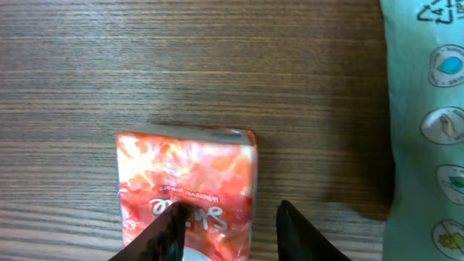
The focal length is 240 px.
In the gripper's forward direction, the gap from the tips to the teal packet seen at (424,22) measures 0.011 m.
The left/right gap between the gripper fingers and the teal packet seen at (424,22) measures 0.062 m right.
In the gripper frame, the vertical correction needed to align with the teal packet seen at (424,22) is 0.071 m up.
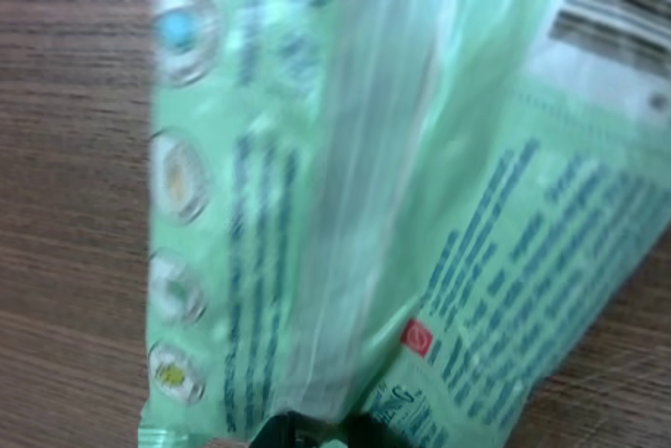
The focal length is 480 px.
In the gripper's forward direction, the gap from the tips to the barcode seen at (643,34) measures 0.011 m.
The left/right gap between the gripper fingers and the green snack packet seen at (422,272) measures 0.019 m right.
In the gripper frame, the vertical correction needed to align with the barcode seen at (643,34) is 0.073 m up.
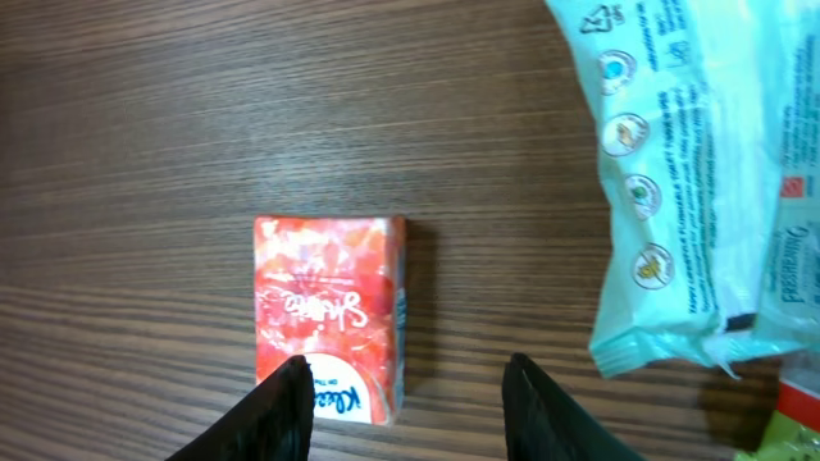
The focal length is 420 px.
In the gripper's forward direction, the gap from the tips to the red packet seen at (331,305) measures 0.045 m.
The left/right gap between the gripper fingers and the red packet seen at (331,305) measures 0.026 m left.
In the gripper frame, the vertical correction needed to align with the teal packet seen at (684,62) is 0.065 m up.
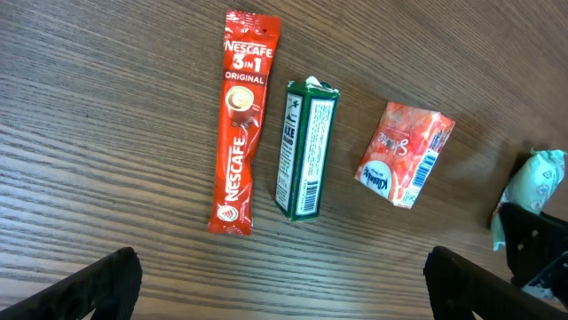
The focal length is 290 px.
In the gripper's forward direction, the gap from the tips to the packet seen at (413,132) measures 0.132 m.
The left/right gap between the gripper fingers and the packet seen at (413,132) measures 0.096 m right.
In the gripper frame, the vertical correction needed to align with the green box seen at (312,98) is 0.027 m up.
